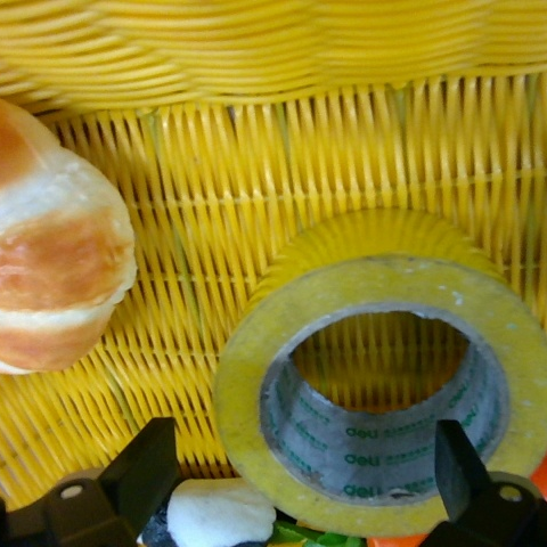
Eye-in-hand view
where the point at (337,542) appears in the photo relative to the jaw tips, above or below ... below
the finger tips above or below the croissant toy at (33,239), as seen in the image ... below
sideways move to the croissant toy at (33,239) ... left 7 centimetres
